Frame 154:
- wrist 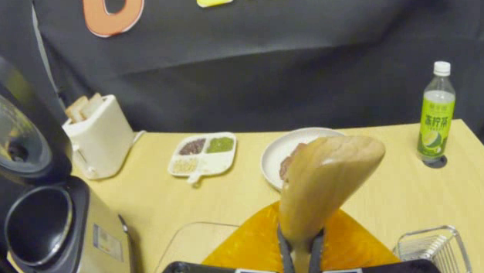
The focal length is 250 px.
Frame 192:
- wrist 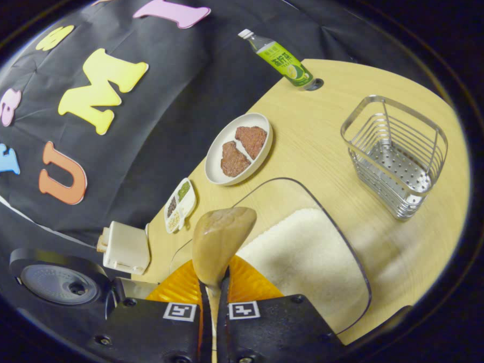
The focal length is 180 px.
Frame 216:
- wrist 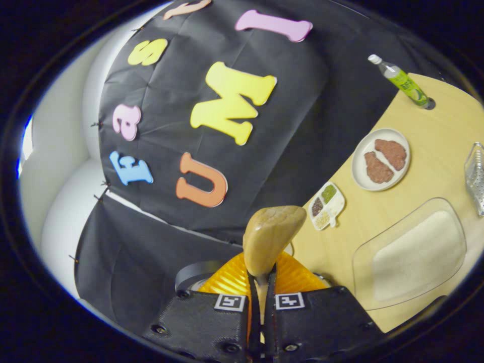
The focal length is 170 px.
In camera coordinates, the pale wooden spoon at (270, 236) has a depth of 8 cm.
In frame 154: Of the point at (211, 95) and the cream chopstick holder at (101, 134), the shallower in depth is the cream chopstick holder at (101, 134).
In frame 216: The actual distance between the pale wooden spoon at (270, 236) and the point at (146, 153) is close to 93 cm.
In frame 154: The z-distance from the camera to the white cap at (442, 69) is 31 cm.
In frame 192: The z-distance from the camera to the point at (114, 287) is 21 cm.
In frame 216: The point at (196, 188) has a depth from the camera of 87 cm.
